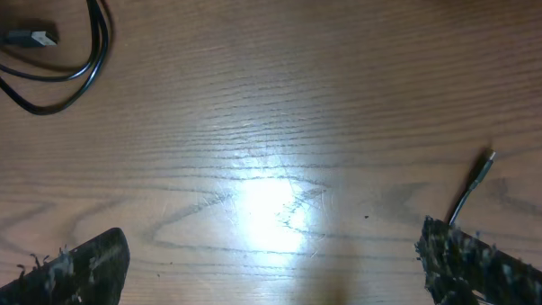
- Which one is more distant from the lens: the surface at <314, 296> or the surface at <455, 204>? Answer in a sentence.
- The surface at <314, 296> lies farther out.
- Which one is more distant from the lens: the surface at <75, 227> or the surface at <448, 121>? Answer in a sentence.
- The surface at <75, 227> lies farther out.
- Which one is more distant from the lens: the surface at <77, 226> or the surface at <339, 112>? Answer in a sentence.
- The surface at <77, 226> lies farther out.
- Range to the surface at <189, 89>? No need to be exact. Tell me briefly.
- Depth: 23 cm.
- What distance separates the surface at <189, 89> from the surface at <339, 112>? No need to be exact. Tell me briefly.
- Somewhere around 12 cm.
